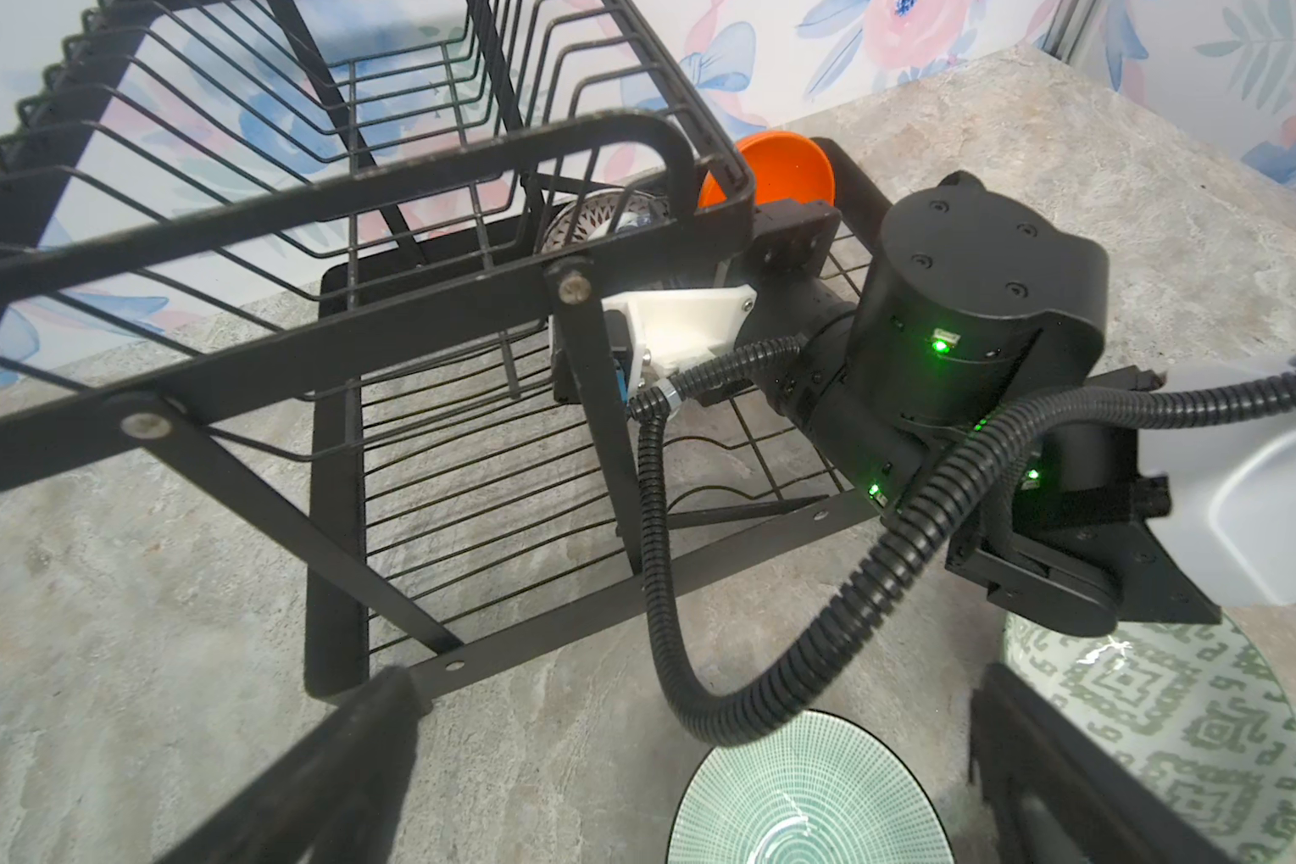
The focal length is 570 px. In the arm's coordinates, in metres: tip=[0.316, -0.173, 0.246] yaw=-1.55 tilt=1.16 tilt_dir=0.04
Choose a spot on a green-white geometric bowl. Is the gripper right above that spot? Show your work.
Green-white geometric bowl: at (812, 794)
Spot straight below the gripper: (709, 808)
Gap right in the picture ≈ 0.049 m
Gap up in the picture ≈ 0.005 m
Picture right, in the arm's axes = (cos(yaw), sin(yaw)) = (cos(-1.55), sin(-1.55)) = (0.021, -1.000)
Picture up, in the arm's axes = (-sin(yaw), cos(yaw)) = (1.000, 0.021)
Move = gap right × picture right + gap up × picture up = 0.049 × (0.021, -1.000) + 0.005 × (1.000, 0.021) = (0.006, -0.049) m
Goal = tip + move = (0.316, -0.173) + (0.006, -0.049) = (0.322, -0.222) m
Length of the move = √(0.006² + (-0.049)²) = 0.049 m
Lined up (within 0.02 m)? 0.049 ≥ 0.02, so no
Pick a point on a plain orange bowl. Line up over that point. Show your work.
Plain orange bowl: at (789, 166)
Spot straight below the gripper: (709, 808)
Gap right in the picture ≈ 0.072 m
Gap up in the picture ≈ 0.360 m
Picture right, in the arm's axes = (cos(yaw), sin(yaw)) = (cos(-1.55), sin(-1.55)) = (0.021, -1.000)
Picture up, in the arm's axes = (-sin(yaw), cos(yaw)) = (1.000, 0.021)
Move = gap right × picture right + gap up × picture up = 0.072 × (0.021, -1.000) + 0.360 × (1.000, 0.021) = (0.362, -0.064) m
Goal = tip + move = (0.316, -0.173) + (0.362, -0.064) = (0.678, -0.237) m
Length of the move = √(0.362² + (-0.064)²) = 0.368 m
Lined up already (within 0.02 m)? 0.368 ≥ 0.02, so no
